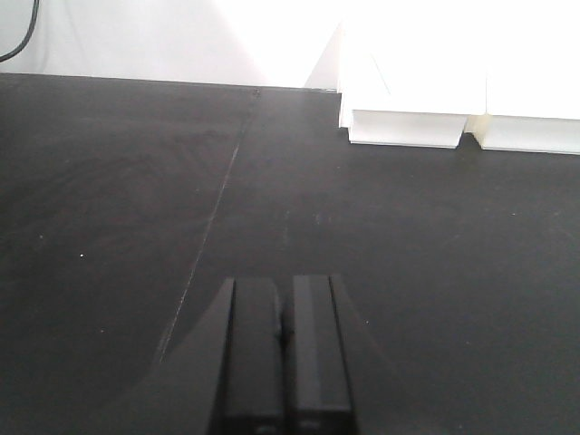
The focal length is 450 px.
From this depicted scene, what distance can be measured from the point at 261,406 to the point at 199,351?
16 millimetres

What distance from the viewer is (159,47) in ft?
2.370

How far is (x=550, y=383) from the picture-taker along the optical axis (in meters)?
0.275

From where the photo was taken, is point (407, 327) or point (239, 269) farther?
point (239, 269)

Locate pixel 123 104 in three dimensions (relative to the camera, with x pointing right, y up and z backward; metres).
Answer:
(-0.224, 0.133, -0.646)

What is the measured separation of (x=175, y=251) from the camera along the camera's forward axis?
37.3cm

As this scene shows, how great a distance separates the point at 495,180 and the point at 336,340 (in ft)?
1.486

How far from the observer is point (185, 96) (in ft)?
2.231

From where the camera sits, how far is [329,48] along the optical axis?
69.6 centimetres

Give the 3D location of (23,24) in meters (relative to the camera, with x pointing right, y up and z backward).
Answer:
(-0.410, 0.275, -0.720)

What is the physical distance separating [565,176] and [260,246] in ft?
1.161

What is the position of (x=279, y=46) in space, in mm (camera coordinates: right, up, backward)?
(-1, 236, -705)

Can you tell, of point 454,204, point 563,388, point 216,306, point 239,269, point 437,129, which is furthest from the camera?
point 437,129

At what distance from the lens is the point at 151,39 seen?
716mm

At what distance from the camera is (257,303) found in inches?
3.95

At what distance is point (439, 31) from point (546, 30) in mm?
151

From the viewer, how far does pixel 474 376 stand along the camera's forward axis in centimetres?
27.7

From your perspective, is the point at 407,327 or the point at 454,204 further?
the point at 454,204

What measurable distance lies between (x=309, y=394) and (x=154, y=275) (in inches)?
11.56

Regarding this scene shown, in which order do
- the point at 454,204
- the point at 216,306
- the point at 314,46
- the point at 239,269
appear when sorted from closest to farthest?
the point at 216,306 → the point at 239,269 → the point at 454,204 → the point at 314,46

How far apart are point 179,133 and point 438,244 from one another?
341 millimetres

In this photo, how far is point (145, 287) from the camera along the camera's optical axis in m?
0.337
